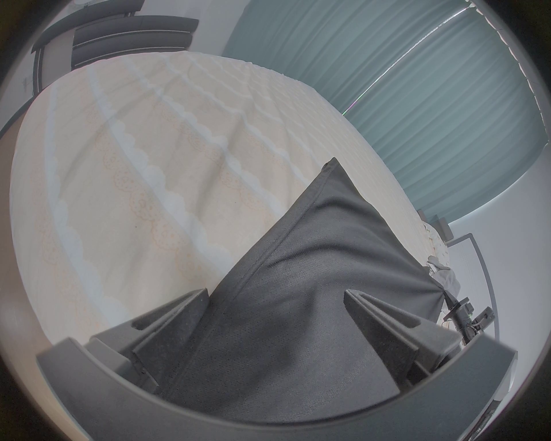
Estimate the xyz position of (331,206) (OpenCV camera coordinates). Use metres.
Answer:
(0.076, -0.019, 0.193)

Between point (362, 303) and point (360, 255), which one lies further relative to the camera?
point (360, 255)

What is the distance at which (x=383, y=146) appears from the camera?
1150 mm

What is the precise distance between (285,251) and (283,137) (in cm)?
18.9

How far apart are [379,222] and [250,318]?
0.913ft

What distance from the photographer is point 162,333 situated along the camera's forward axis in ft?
0.149

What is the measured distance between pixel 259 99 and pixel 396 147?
4.985 ft

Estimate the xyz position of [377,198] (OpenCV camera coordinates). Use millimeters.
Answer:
(291, -63, 370)

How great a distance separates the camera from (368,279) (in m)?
0.175

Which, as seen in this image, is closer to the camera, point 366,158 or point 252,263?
point 252,263

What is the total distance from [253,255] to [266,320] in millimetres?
49

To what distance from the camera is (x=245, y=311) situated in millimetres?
93

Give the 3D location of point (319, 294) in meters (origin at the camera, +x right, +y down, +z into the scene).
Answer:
(0.040, 0.067, 0.125)

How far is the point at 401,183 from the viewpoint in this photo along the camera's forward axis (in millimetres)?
1258

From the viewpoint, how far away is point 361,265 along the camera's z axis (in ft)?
0.580

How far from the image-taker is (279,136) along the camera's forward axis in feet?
0.712

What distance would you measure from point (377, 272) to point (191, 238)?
0.243 meters

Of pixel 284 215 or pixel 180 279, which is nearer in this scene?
pixel 180 279

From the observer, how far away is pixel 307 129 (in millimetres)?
307

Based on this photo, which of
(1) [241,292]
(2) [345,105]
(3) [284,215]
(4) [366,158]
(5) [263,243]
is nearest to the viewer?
(1) [241,292]

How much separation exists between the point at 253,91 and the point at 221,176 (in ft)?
0.937

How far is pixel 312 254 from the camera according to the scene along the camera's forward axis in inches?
5.60

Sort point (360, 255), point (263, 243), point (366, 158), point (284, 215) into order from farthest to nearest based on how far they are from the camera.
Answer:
point (366, 158), point (360, 255), point (284, 215), point (263, 243)
